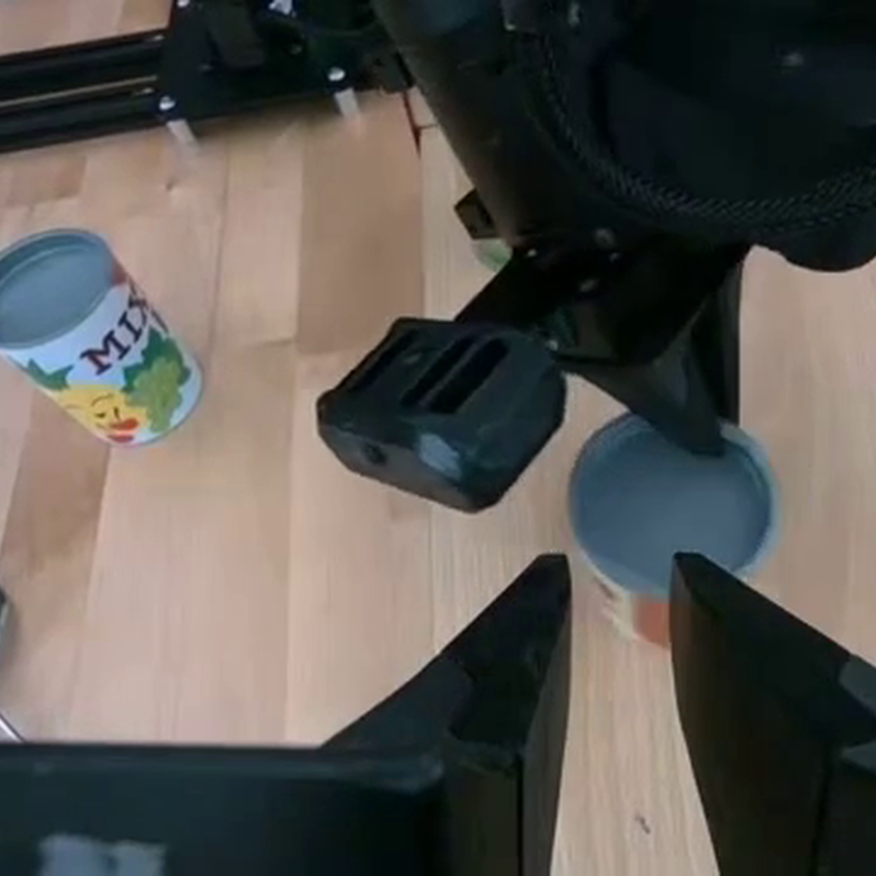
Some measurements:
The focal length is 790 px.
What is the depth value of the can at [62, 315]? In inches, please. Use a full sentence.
The can at [62, 315] appears at a camera distance of 12.9 inches.
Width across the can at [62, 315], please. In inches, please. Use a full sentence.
The breadth of the can at [62, 315] is about 2.4 inches.
